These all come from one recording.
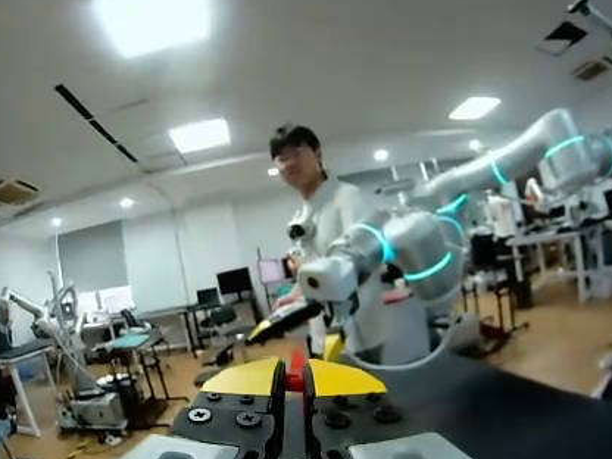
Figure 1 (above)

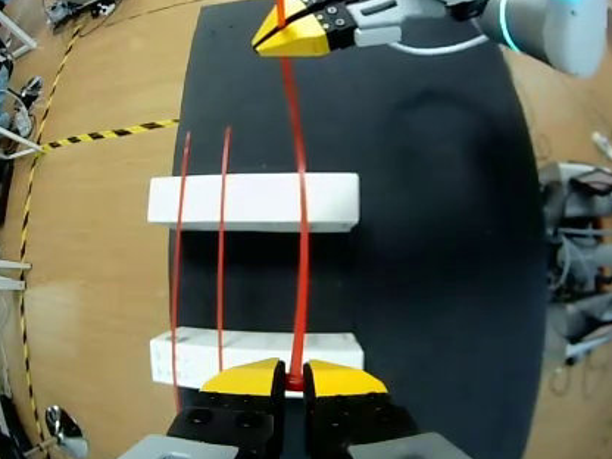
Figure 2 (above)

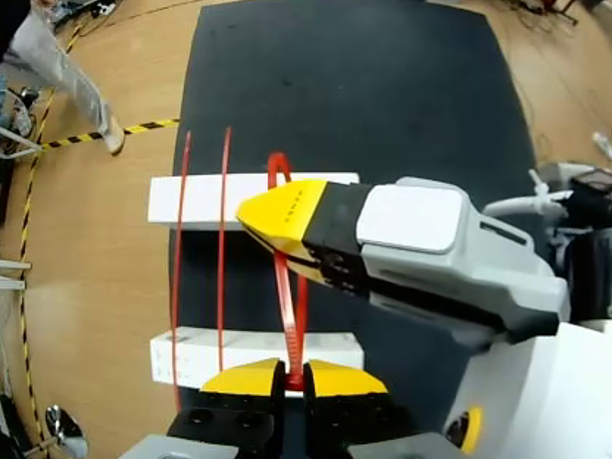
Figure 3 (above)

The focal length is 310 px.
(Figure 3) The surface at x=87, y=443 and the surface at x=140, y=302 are 4 feet apart.
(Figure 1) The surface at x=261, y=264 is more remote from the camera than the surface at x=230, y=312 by 6 feet.
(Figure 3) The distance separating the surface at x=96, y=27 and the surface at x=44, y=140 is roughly 3 feet.
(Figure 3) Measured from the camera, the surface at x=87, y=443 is 4 feet away.
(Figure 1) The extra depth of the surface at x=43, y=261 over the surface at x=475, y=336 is 6 feet.
